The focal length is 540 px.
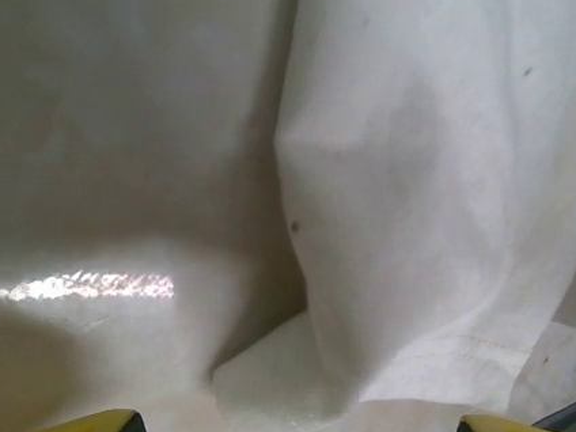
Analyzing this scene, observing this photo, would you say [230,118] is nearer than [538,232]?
Yes

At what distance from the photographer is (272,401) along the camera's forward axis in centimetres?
12.1

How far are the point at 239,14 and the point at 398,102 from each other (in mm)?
46

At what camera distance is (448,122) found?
138mm

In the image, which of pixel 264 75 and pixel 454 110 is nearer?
pixel 264 75

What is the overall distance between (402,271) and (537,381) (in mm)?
206

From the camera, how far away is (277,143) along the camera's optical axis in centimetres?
10.6

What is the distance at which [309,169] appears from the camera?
110 millimetres

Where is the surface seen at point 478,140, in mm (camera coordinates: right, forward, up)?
(53, 150, 21)

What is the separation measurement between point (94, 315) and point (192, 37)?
51 millimetres

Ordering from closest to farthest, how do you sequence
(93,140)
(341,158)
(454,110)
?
(93,140) < (341,158) < (454,110)

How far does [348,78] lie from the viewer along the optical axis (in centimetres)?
11.1

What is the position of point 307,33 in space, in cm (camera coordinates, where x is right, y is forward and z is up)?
(0.4, 10.2, 3.4)

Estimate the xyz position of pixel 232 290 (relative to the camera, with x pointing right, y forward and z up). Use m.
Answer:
(-0.012, 0.114, -0.016)

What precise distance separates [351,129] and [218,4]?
0.039 meters

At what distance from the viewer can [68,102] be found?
79mm

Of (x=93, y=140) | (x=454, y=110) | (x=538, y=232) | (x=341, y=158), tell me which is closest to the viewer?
(x=93, y=140)

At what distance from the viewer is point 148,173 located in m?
0.092

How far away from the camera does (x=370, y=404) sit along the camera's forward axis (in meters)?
0.172

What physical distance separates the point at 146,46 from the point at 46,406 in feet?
0.211

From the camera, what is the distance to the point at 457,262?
0.150m

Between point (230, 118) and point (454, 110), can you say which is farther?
point (454, 110)
